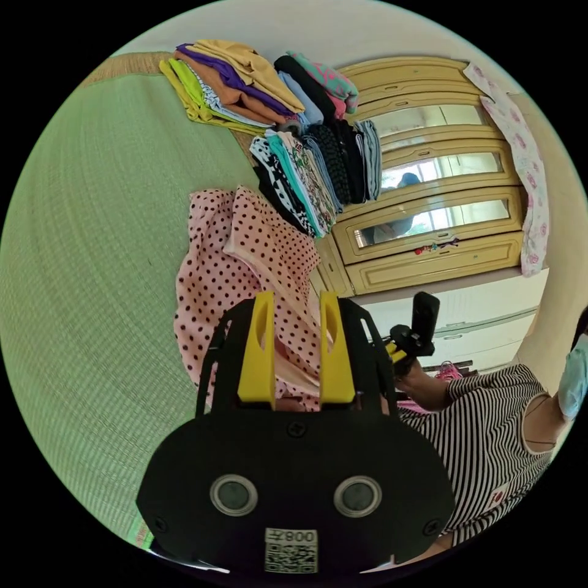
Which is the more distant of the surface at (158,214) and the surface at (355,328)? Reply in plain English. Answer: The surface at (158,214), by depth.
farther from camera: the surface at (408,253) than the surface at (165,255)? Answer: yep
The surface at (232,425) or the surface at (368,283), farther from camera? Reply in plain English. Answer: Looks like the surface at (368,283).
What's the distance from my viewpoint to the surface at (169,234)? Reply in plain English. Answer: Looks like 19.5 centimeters.
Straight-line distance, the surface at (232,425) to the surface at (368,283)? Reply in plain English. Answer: Estimated: 152.3 centimeters.
